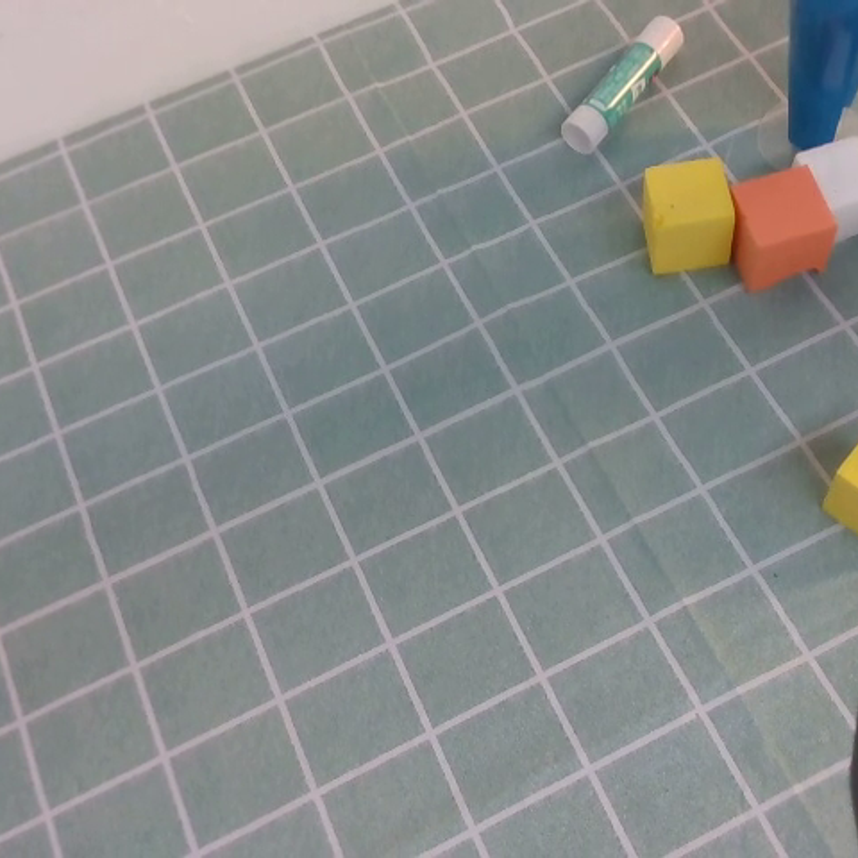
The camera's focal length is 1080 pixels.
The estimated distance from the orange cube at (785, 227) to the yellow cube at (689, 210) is 1.7 in.
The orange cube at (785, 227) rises 1.5 in from the tabletop.
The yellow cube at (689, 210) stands 1.5 in high.
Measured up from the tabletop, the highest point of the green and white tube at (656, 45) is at 0.8 in.
